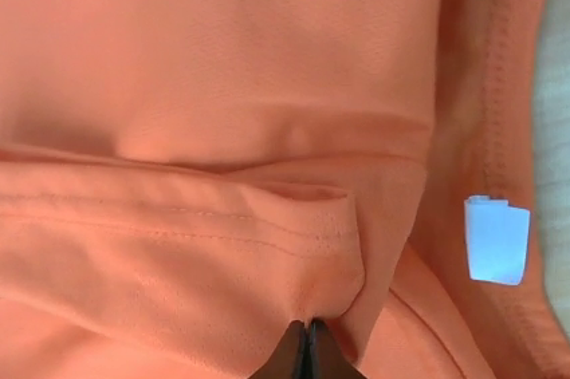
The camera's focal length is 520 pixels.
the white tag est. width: 1.8 cm
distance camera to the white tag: 15.6 cm
